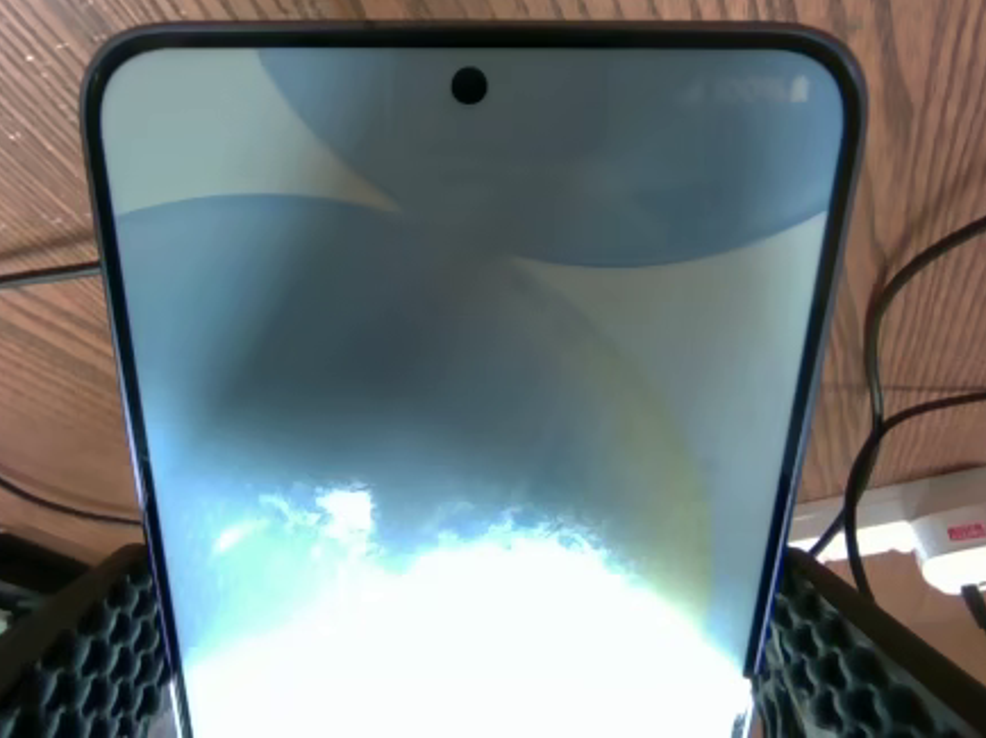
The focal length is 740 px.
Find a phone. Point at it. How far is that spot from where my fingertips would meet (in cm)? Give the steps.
Where the fingertips would meet: at (433, 592), depth ≈ 9.5 cm
Phone: at (471, 237), depth ≈ 6.8 cm
Ahead = object depth − fingertip depth = 6.8 − 9.5 = -2.7 cm
Right of the fingertips ≈ 0.4 cm
Down from the fingertips ≈ -4.2 cm
Straight-line distance = √(ahead² + right² + down²) = √((-2.7)² + 0.4² + (-4.2)²) = 5.0 cm
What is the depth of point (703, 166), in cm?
6.6
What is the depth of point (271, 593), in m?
0.086
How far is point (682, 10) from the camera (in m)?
0.184
